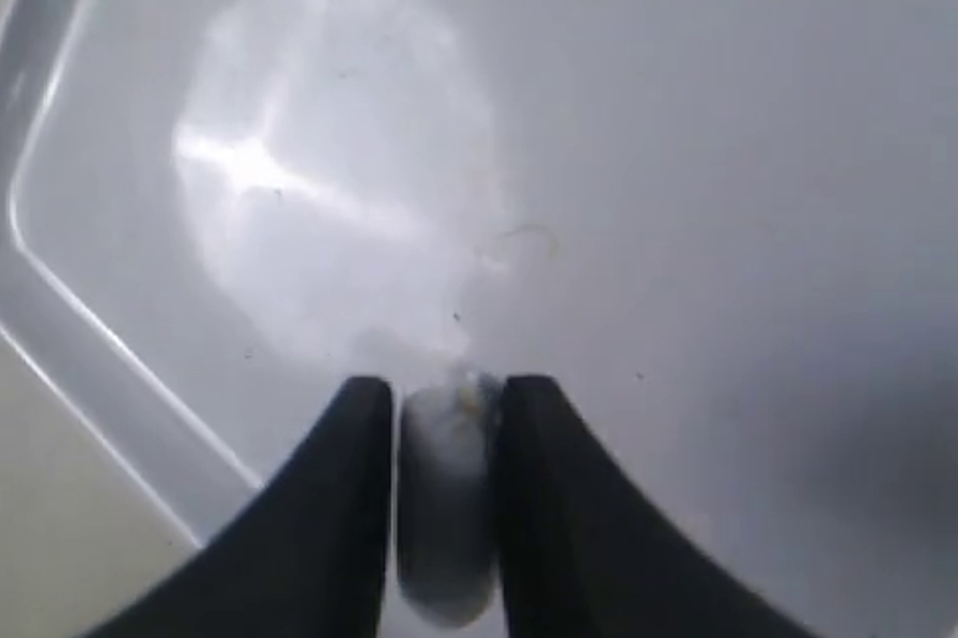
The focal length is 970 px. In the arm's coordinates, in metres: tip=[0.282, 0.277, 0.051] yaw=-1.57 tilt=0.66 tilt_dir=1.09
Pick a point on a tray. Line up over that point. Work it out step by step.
Tray: pixel (656, 81)
Where the gripper would land: (625, 360)
Error right in the image ≈ 0.003 m
Error up in the image ≈ 0.047 m
Image right, in the arm's axes = (cos(yaw), sin(yaw)) = (cos(-1.57), sin(-1.57)) = (0.001, -1.000)
Image up, in the arm's axes = (-sin(yaw), cos(yaw)) = (1.000, 0.001)
Move = error right * image right + error up * image up = 0.003 * (0.001, -1.000) + 0.047 * (1.000, 0.001) = (0.047, -0.003) m
Target = tip + move = (0.282, 0.277) + (0.047, -0.003) = (0.329, 0.274) m
Length of the move = sqrt(0.047^2 + (-0.003)^2) = 0.047 m
Lined up before moving (within 0.02 m)? 0.047 >= 0.02, so no
